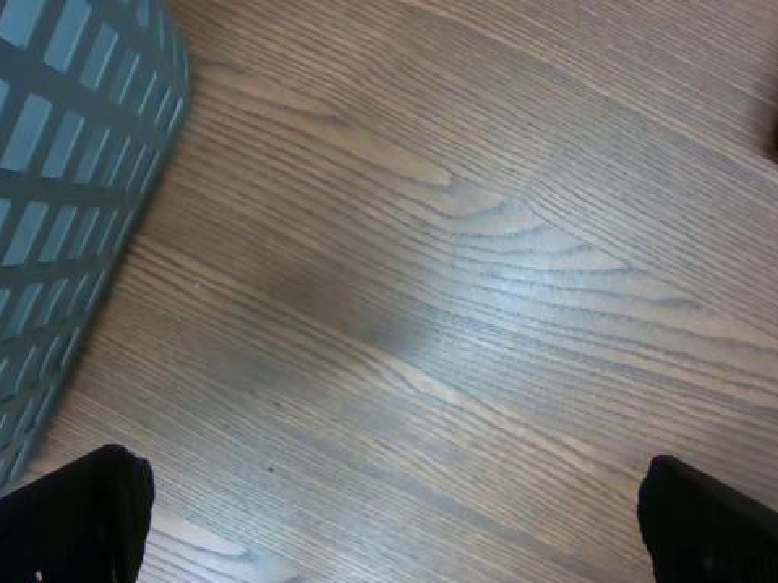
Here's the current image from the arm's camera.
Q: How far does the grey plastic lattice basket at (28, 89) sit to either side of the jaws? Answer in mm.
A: 115 mm to the left.
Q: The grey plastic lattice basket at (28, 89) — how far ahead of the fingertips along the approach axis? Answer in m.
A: 0.107 m.
